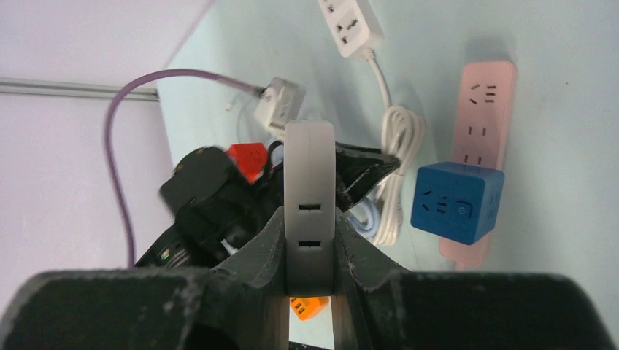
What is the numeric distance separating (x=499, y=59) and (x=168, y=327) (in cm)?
36.1

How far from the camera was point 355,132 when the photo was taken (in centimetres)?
43.6

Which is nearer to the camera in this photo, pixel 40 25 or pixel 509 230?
pixel 509 230

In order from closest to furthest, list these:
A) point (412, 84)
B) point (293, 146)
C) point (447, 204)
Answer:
point (293, 146), point (447, 204), point (412, 84)

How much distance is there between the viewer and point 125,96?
2.973ft

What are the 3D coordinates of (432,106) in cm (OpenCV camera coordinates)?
(13.8, -8.0, 35.8)

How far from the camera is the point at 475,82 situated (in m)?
0.299

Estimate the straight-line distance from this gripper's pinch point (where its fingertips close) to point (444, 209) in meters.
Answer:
0.170

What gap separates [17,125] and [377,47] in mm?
851

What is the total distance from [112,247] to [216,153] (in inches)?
28.36

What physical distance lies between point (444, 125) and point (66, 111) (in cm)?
91.8

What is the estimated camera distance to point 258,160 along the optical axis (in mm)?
523

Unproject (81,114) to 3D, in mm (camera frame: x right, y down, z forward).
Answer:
(-616, -167, 829)

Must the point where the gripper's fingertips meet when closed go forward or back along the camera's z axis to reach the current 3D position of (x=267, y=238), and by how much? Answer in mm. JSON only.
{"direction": "back", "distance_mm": 47}

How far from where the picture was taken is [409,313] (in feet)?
0.127

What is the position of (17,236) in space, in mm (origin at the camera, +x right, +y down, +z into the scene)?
(-654, 134, 691)

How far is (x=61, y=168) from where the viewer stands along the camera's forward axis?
2.534ft

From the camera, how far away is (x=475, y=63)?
297 millimetres

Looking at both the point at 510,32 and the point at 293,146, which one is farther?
the point at 510,32

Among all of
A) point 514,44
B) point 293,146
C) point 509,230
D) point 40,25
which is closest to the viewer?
point 293,146

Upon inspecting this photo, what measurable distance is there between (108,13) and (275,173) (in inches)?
22.15

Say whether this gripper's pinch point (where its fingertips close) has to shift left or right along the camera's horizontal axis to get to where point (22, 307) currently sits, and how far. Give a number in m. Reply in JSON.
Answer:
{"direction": "left", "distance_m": 0.029}

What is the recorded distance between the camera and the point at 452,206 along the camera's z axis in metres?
0.268

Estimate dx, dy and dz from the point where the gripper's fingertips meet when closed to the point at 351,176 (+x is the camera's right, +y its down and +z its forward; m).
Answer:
(0.044, -0.017, 0.199)

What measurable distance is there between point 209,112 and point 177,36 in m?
0.205

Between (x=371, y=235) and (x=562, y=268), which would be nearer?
(x=562, y=268)

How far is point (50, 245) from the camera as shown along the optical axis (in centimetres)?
72.5
